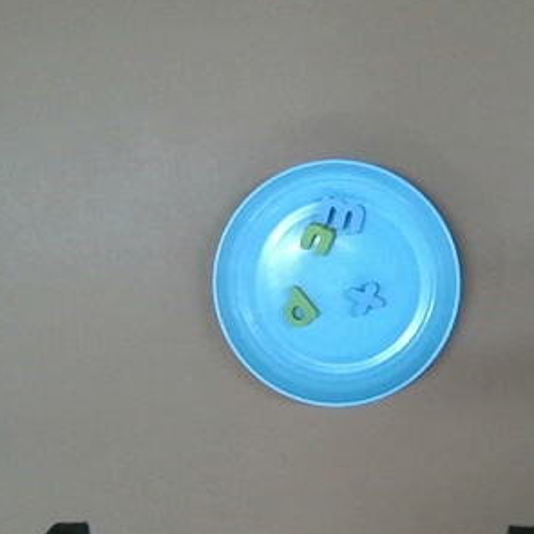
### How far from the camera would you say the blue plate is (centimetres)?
59.0 cm

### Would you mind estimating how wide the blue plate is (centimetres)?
20.1 cm

